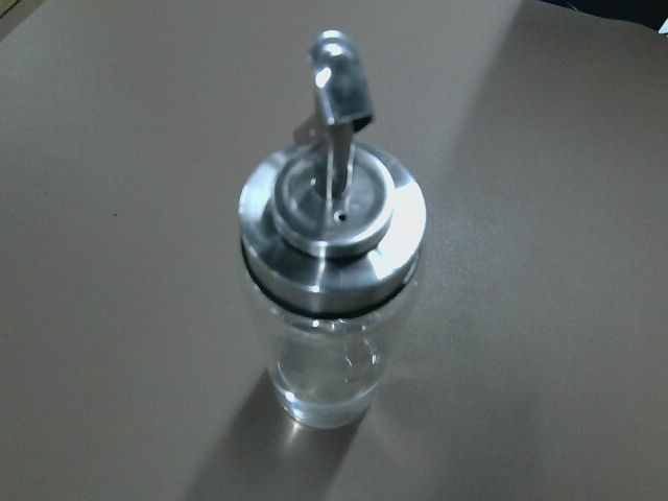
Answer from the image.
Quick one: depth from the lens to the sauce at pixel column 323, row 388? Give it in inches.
7.7 in
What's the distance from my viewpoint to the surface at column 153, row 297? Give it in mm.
291 mm
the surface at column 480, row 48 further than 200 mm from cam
yes
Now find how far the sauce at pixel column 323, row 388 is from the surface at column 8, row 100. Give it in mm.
343 mm
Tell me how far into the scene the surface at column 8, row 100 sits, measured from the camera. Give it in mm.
366 mm
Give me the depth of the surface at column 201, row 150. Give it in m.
0.345 m
